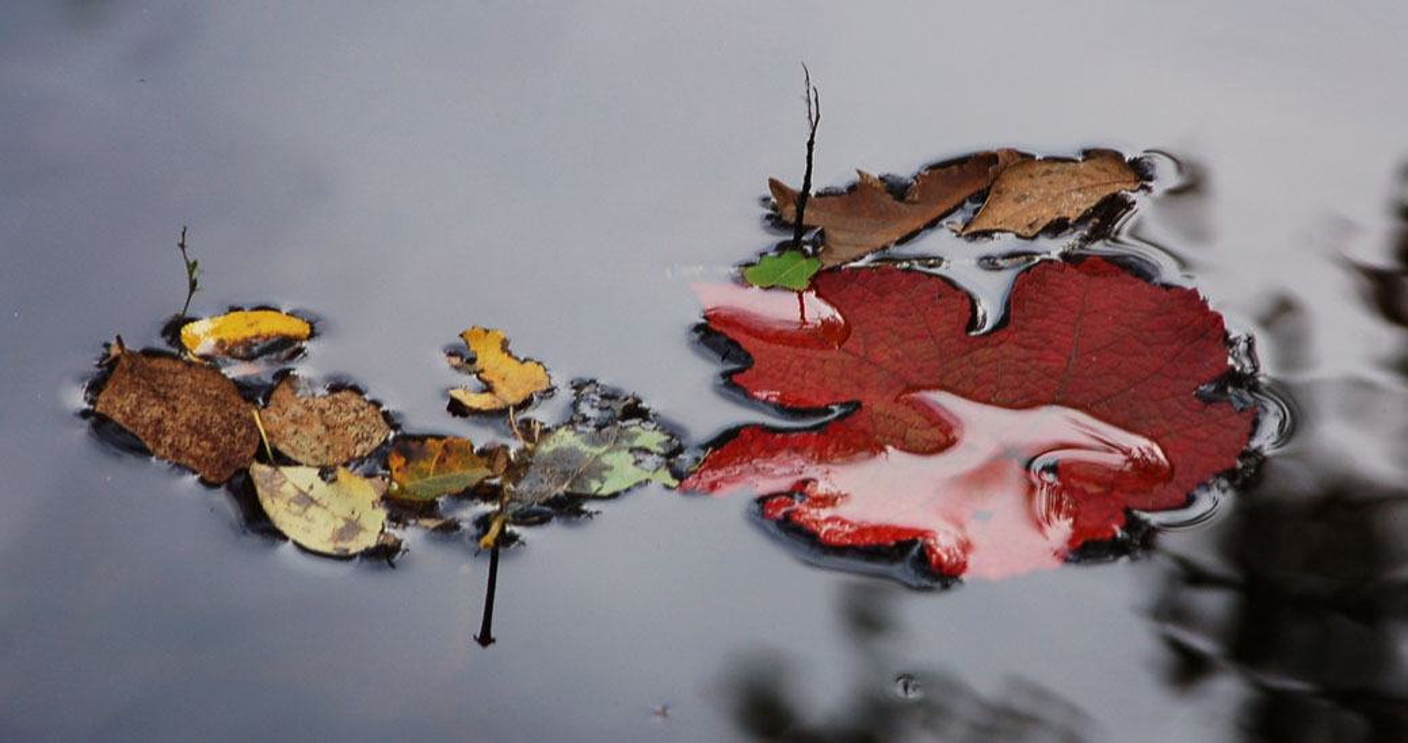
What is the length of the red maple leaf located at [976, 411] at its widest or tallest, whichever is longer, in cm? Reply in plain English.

Somewhere around 11.9 centimetres.

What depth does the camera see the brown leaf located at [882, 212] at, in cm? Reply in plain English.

Looks like 42.3 centimetres.

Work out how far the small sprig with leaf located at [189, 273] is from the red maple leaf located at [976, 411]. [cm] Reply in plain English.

Roughly 18.8 centimetres in a straight line.

